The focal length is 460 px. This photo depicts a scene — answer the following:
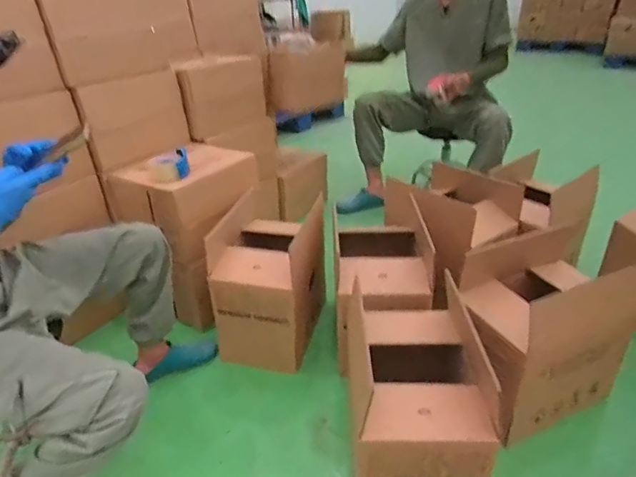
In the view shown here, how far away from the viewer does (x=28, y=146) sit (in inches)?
34.89

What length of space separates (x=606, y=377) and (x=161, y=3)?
2.067m

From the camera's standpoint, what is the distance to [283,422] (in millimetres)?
1234

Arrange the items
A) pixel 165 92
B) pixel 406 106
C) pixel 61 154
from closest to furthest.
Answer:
pixel 61 154, pixel 165 92, pixel 406 106

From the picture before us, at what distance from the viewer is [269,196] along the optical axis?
2064 millimetres

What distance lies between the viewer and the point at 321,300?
1420 mm

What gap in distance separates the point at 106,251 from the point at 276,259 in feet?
1.421

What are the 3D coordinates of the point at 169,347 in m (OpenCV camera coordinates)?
(-0.424, 0.312, 1.322)

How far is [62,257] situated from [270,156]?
1.098 meters

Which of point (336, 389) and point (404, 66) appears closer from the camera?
point (336, 389)

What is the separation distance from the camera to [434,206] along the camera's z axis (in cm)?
128.5

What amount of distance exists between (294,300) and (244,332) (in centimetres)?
20.3

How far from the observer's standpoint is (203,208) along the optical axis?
1320 millimetres

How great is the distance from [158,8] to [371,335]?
5.448ft

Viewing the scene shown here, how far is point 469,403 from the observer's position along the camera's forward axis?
86.7 centimetres

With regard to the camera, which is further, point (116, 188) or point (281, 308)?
point (116, 188)

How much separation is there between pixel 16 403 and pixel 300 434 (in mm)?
684

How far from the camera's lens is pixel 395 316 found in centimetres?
110.2

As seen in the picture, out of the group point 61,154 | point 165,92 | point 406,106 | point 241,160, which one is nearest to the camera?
point 61,154

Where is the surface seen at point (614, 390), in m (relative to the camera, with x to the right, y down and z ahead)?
(0.773, 0.398, 1.207)

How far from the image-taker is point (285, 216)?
2090mm

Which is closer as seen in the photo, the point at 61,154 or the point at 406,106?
the point at 61,154

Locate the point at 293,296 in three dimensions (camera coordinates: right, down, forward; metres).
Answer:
(-0.066, 0.156, 1.240)
